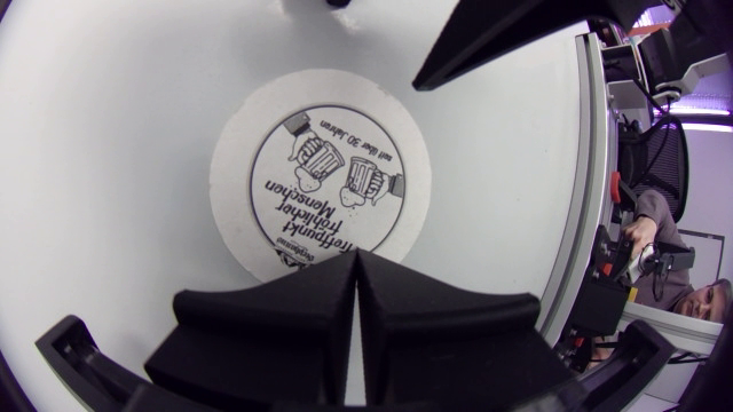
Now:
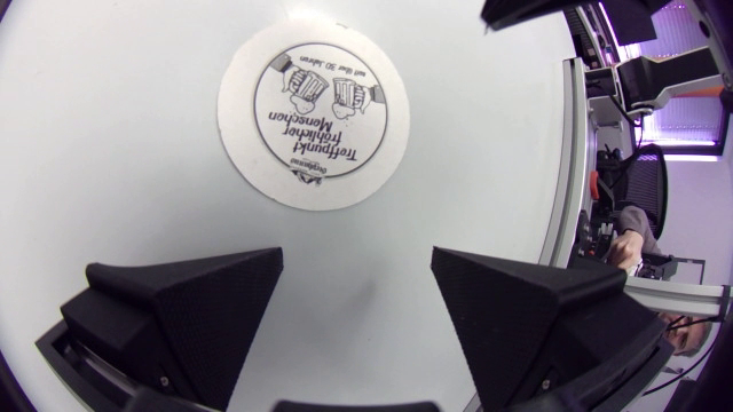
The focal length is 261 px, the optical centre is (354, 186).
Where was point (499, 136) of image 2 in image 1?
[492, 162]
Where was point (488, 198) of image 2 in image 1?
[473, 247]
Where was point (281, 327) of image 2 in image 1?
hidden
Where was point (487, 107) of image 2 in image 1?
[473, 126]
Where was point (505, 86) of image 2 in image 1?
[502, 88]
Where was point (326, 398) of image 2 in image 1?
out of view
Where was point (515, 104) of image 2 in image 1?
[517, 110]
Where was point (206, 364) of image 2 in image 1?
on the gripper
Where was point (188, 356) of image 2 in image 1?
on the gripper
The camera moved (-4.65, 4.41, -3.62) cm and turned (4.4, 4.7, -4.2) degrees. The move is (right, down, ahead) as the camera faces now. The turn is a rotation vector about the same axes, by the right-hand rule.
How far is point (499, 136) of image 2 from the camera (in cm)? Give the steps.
In image 1: (492, 162)
Lens distortion: too large to triangulate
Estimated depth ~ 19.0 cm
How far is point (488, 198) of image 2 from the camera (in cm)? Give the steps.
In image 1: (473, 247)
Lens distortion: too large to triangulate
Estimated depth ~ 18.3 cm
